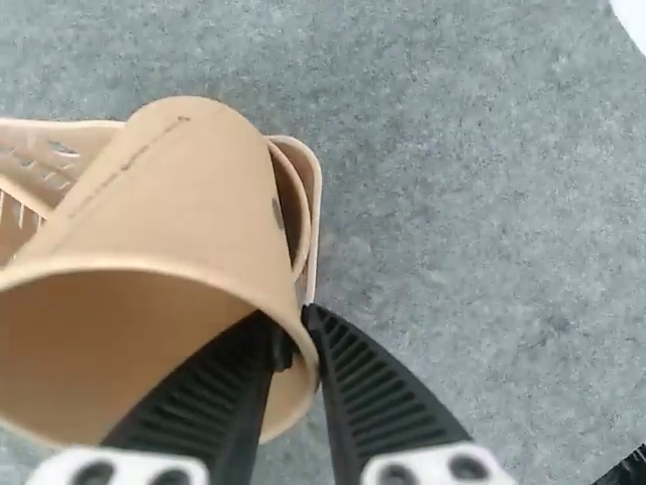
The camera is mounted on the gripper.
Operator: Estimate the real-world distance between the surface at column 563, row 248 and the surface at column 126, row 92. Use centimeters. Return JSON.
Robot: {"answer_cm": 34.0}
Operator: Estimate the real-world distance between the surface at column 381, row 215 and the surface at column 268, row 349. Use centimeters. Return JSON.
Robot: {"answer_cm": 23.1}
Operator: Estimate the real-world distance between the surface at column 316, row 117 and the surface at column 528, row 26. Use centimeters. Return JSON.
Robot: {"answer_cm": 18.9}
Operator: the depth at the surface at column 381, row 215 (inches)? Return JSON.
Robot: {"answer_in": 13.1}
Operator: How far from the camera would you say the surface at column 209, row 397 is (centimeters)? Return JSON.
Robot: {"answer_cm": 9.2}
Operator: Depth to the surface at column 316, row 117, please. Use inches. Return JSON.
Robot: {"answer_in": 13.4}
